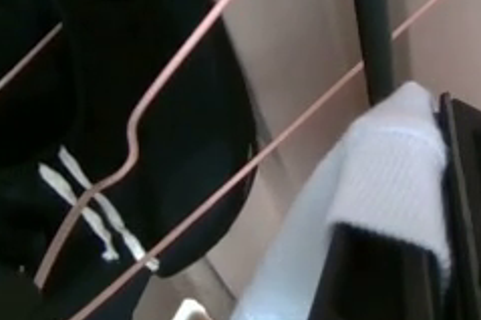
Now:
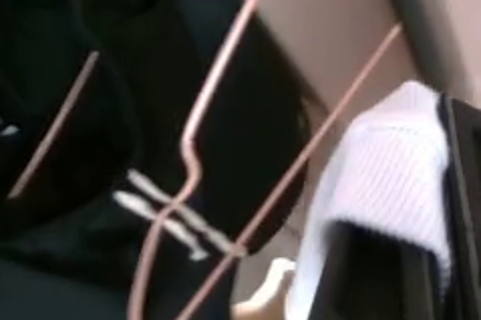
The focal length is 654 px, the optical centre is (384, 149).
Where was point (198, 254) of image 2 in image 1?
[110, 254]
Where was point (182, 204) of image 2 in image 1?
[105, 194]
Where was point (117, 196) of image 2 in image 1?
[41, 169]
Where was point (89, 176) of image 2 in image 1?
[16, 148]
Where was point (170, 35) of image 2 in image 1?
[138, 29]
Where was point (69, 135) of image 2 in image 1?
[8, 99]
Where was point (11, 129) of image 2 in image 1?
out of view
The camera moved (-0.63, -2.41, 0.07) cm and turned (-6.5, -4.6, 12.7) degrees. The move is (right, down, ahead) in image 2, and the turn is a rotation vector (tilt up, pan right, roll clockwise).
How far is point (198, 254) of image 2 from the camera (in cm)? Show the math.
Same point in image 1: (110, 254)
Lens distortion: small
Without the rotation = (110, 254) rotated by (6.5, 4.6, -12.7) degrees = (193, 227)
Parallax in y = 227 - 254 = -27 px
Pixels from centre = 227 - 149 = 78 px
Depth = (focal length * move down - pixels from centre * move ahead) / parallax = (654 * (-2.41) - 78 * 0.07) / (-27) = (-1576.14 - 5.46) / (-27) = -1581.6 / (-27) = 58.6 cm
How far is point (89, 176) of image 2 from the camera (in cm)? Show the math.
Same point in image 1: (16, 148)
Lens distortion: too large to triangulate
Estimated depth ~ 52.2 cm
